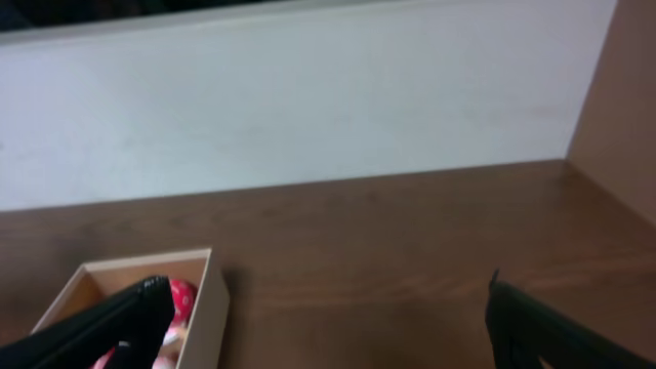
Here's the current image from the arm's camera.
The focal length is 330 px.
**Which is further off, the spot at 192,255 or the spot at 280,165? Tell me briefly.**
The spot at 280,165, by depth.

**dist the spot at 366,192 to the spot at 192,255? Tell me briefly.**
Somewhere around 388 mm.

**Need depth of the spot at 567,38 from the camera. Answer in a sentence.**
The spot at 567,38 sits about 622 mm away.

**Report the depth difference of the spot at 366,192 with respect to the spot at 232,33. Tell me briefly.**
Approximately 121 mm.

